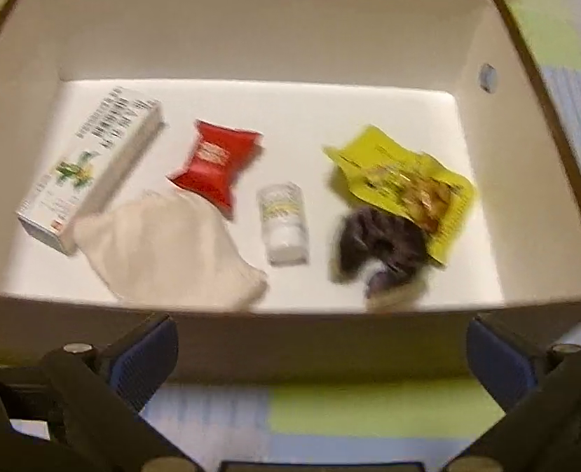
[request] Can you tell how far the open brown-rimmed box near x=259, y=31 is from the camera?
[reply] 14.3 inches or so.
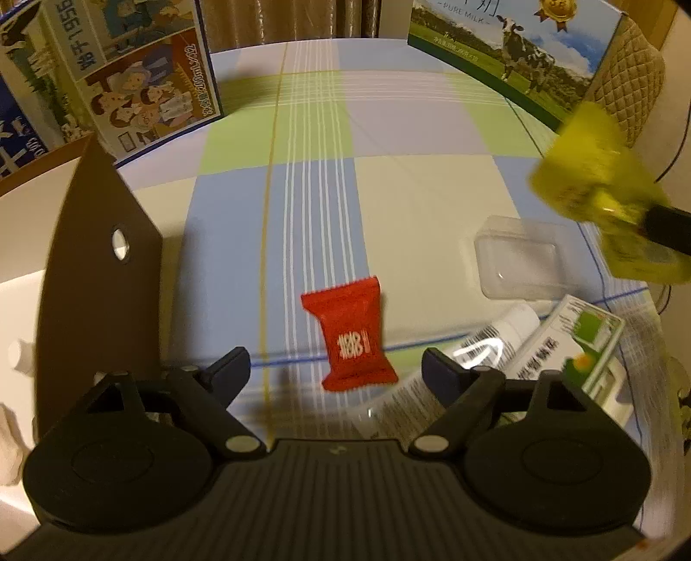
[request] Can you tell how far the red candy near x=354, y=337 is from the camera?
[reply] 7.1 inches or so.
